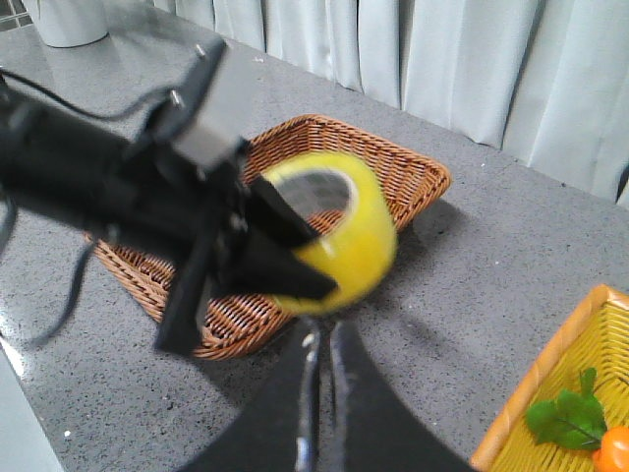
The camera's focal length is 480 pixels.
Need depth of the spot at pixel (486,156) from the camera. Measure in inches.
26.4 inches
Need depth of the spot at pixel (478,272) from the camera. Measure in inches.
20.0 inches
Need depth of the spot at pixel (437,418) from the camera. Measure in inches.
15.3 inches
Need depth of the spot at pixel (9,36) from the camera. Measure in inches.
45.0 inches
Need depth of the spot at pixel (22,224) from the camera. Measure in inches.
23.8 inches
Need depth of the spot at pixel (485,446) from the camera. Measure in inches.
12.1 inches
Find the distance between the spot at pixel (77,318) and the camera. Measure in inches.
19.1 inches
